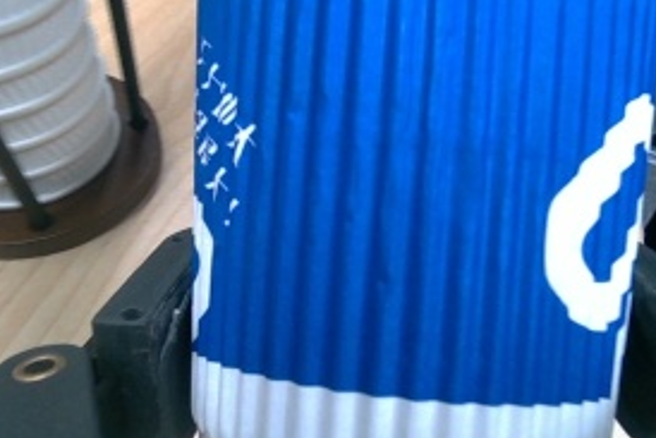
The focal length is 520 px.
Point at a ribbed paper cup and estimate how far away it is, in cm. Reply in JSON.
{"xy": [427, 73], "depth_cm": 5.3}
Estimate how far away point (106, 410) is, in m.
0.067
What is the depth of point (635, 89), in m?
0.059
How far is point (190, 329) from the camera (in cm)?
7.7
